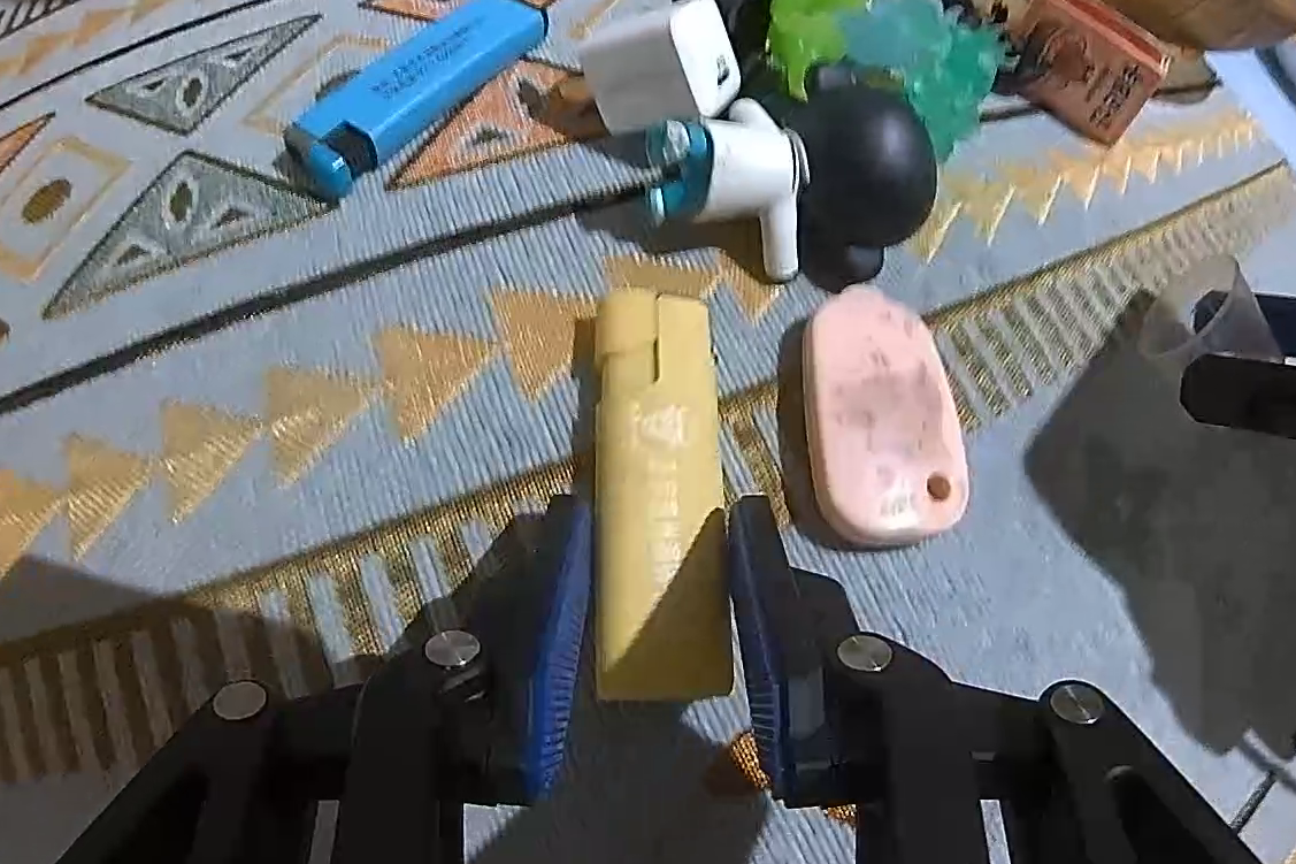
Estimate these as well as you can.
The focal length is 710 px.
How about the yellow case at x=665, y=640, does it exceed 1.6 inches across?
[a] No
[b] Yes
a
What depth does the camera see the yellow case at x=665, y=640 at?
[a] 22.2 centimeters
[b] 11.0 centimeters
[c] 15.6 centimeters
b
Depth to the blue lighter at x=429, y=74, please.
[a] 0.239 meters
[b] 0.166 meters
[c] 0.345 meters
b
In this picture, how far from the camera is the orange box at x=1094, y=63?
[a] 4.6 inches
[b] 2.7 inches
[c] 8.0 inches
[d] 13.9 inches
c
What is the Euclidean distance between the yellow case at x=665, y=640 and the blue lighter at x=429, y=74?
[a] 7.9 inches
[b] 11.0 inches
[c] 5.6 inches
c
